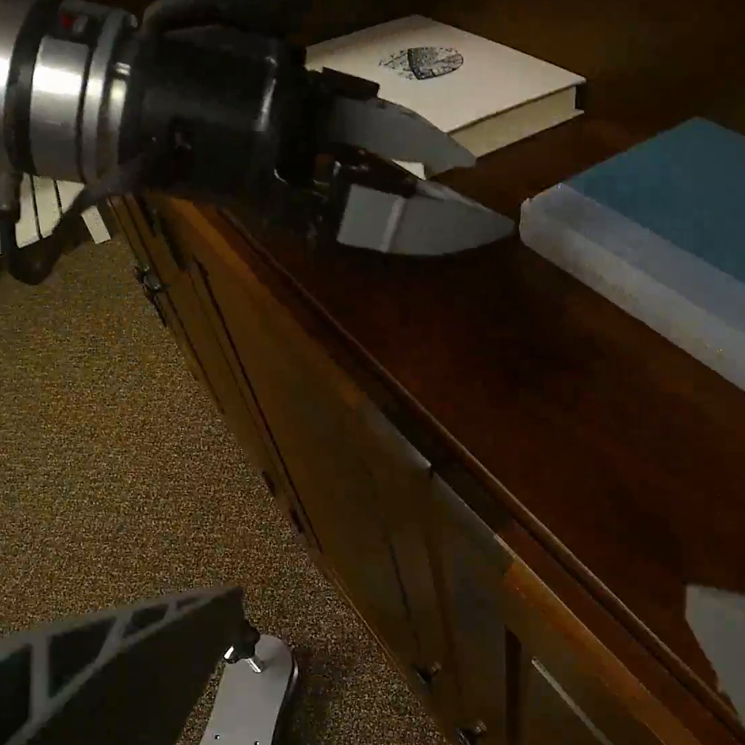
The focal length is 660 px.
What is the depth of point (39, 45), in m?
0.22
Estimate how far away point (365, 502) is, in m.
0.47
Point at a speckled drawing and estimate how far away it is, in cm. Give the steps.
Position in the image: (424, 62)
Opposite edges: (379, 63), (462, 63)
Apparent span = 462 − 379 = 83 px
Real span ≈ 7.1 cm
Depth = focal length × real span ÷ apparent span = 660 × 7.1 ÷ 83 = 56.5 cm
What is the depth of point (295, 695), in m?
0.98
